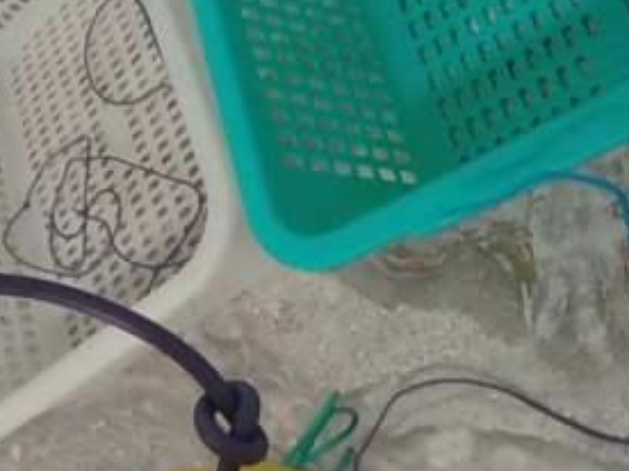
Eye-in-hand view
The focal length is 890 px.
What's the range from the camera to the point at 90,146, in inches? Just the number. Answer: 22
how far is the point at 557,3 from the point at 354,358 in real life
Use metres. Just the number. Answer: 0.18
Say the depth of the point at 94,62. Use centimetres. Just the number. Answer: 57
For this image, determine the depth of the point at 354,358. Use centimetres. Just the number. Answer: 43
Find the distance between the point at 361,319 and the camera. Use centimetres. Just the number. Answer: 43
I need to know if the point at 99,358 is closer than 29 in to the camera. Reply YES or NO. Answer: YES.
